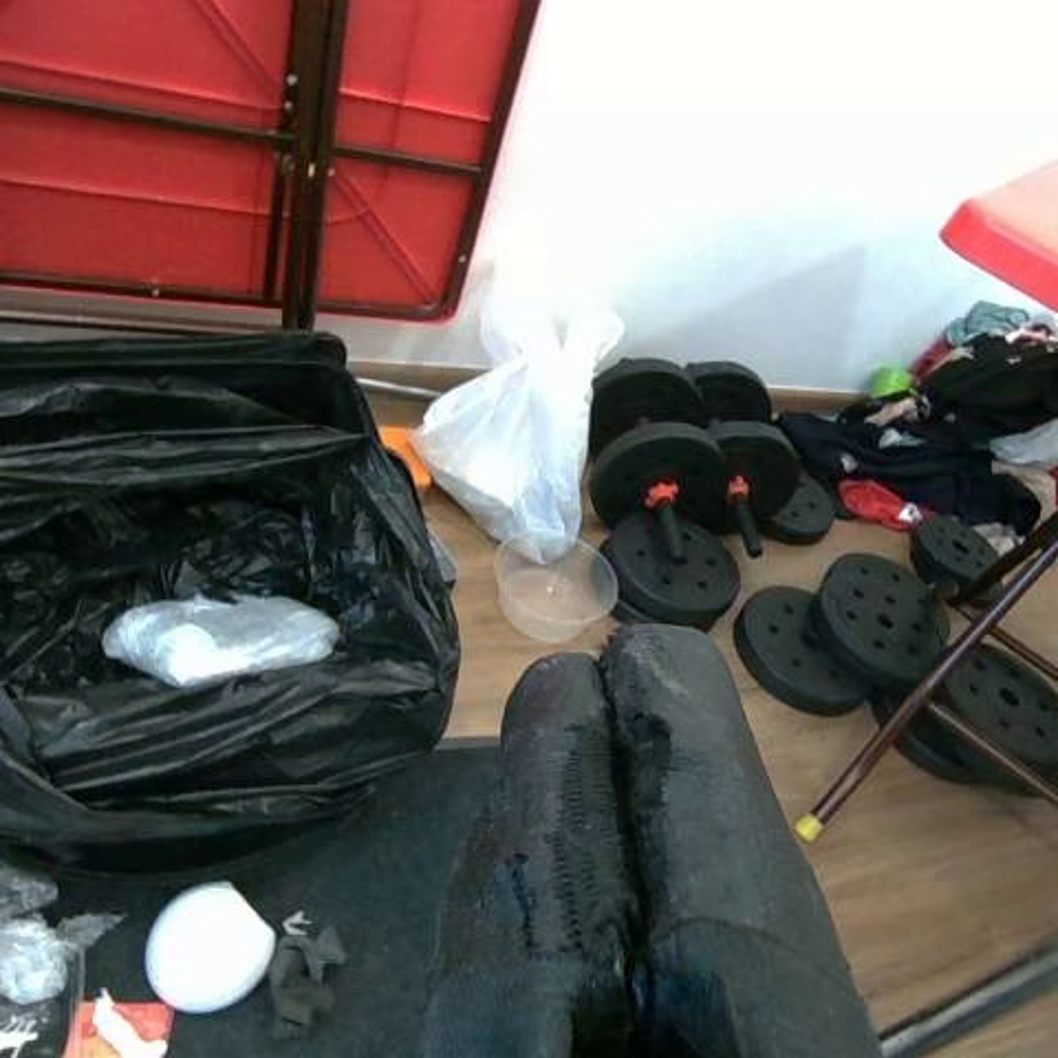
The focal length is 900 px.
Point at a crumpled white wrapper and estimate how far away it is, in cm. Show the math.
Pixel: (217, 638)
Edge pixels: (102, 647), (338, 635)
Apparent size = √((338 − 102)² + (647 − 635)²) = 236 px
Physical size ≈ 21.4 cm
Depth = focal length × physical size / apparent size = 900 × 21.4 / 236 = 81.6 cm
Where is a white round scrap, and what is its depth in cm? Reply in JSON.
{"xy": [208, 942], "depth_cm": 76.2}
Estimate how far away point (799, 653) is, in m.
1.272
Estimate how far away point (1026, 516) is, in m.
1.653
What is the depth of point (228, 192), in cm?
107.1
